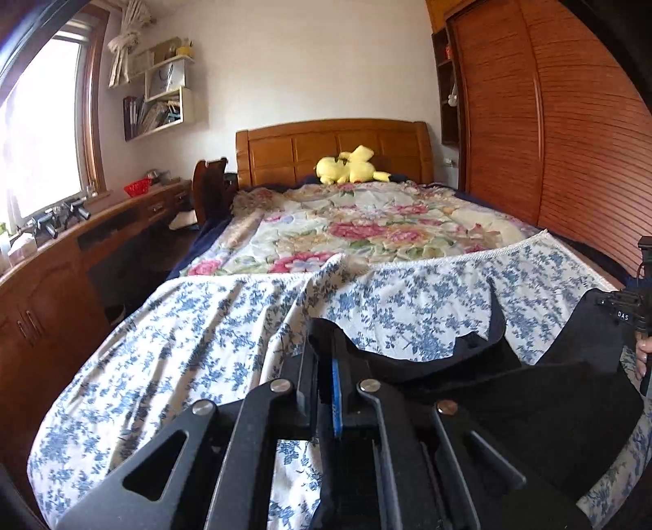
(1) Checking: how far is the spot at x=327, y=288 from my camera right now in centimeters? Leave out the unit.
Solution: 57
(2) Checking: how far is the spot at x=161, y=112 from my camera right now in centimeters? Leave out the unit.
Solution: 126
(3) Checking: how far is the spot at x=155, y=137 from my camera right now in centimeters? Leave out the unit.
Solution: 149
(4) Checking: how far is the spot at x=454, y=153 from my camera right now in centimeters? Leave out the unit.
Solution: 176
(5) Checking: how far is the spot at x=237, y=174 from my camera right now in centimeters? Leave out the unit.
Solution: 163
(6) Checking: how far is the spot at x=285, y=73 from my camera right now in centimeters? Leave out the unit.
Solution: 141
